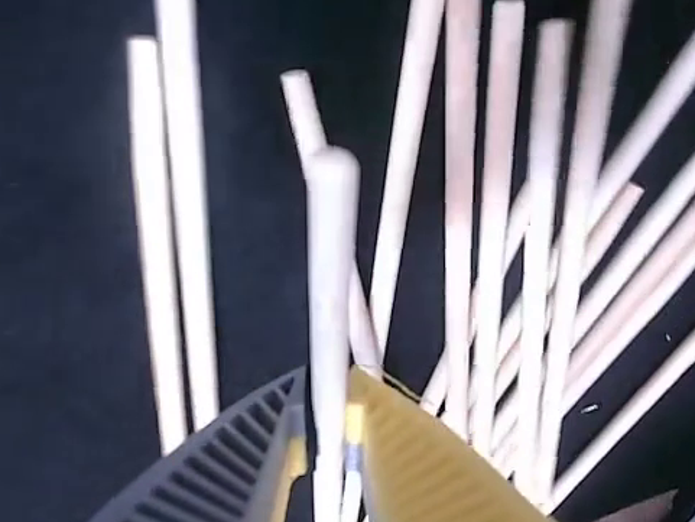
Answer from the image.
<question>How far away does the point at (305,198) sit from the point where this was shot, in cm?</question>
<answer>Roughly 14.1 centimeters</answer>
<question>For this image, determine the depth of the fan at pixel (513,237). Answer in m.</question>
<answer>Roughly 0.154 meters</answer>
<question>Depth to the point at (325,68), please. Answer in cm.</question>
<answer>Roughly 12.5 centimeters</answer>
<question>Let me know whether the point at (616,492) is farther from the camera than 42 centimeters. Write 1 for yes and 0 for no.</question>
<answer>0</answer>
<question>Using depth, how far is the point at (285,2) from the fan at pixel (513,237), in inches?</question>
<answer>Roughly 2.9 inches</answer>
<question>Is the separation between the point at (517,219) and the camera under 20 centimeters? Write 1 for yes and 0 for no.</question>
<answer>1</answer>
